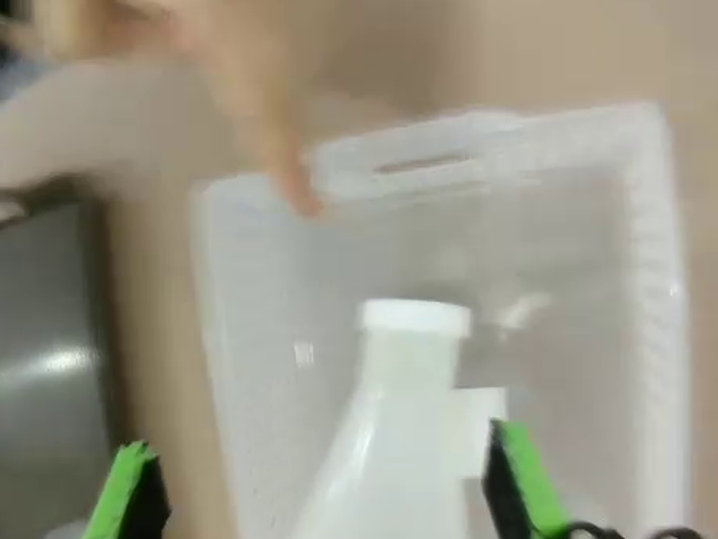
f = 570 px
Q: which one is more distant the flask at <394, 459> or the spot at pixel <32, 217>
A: The spot at pixel <32, 217>
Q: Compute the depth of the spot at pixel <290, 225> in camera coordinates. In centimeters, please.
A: 33.7cm
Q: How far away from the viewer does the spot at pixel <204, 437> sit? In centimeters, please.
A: 36.3cm
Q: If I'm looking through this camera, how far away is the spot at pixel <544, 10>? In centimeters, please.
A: 28.8cm
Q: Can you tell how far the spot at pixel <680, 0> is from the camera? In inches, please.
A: 10.2in
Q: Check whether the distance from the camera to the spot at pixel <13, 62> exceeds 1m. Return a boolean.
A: True
